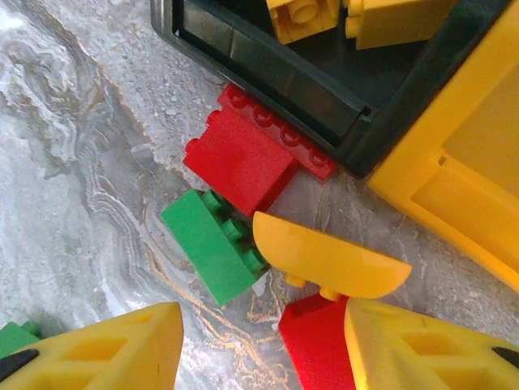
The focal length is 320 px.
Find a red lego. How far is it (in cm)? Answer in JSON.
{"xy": [302, 148], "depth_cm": 14.2}
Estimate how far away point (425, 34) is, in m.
0.15
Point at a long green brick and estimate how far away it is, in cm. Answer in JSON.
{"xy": [215, 241], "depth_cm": 13.3}
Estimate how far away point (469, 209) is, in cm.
10.7
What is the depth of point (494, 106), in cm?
8.6
